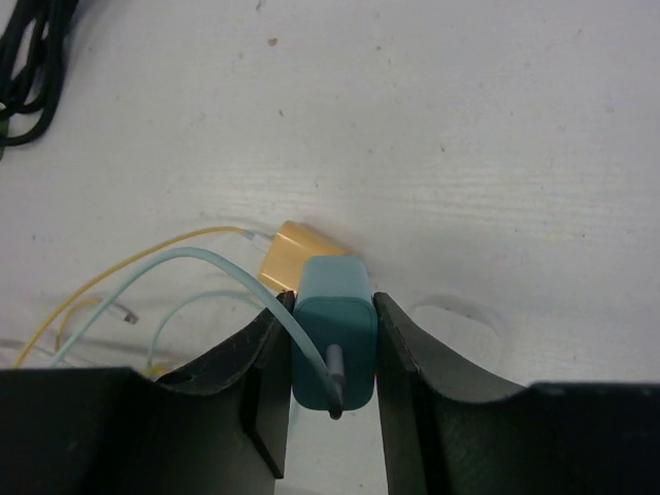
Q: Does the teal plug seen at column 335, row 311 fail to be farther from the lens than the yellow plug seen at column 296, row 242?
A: Yes.
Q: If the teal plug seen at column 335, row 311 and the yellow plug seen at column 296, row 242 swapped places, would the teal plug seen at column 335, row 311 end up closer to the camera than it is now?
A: No.
